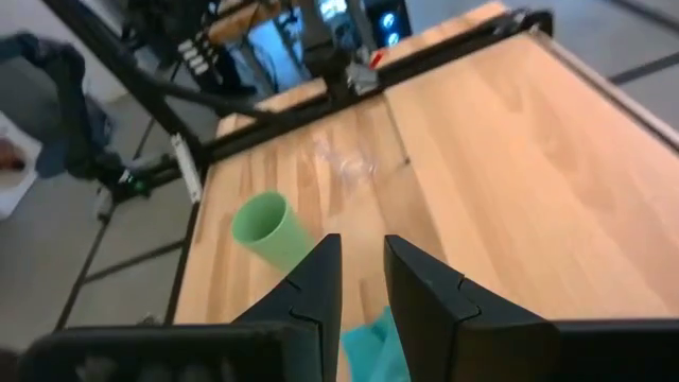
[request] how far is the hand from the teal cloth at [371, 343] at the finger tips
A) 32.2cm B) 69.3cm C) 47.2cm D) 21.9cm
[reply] A)
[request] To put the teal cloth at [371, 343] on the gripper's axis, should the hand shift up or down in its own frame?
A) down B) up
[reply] A)
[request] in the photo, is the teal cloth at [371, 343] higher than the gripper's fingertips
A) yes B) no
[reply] B)
